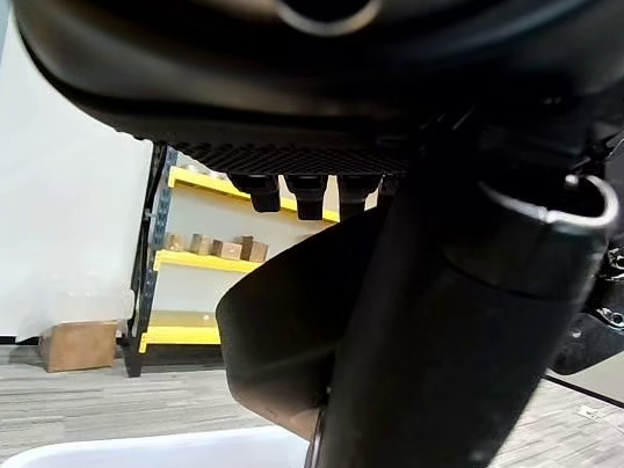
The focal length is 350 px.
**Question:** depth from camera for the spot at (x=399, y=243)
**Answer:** 0.066 m

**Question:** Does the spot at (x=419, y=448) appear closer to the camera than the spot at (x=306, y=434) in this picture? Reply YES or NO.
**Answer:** YES

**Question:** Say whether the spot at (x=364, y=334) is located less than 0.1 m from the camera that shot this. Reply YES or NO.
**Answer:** YES

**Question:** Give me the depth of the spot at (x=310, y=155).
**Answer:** 0.077 m

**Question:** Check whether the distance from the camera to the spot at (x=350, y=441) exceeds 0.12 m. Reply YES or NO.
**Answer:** NO

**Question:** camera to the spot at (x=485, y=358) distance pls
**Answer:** 0.062 m

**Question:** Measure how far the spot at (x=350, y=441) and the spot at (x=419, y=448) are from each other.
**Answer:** 0.016 m

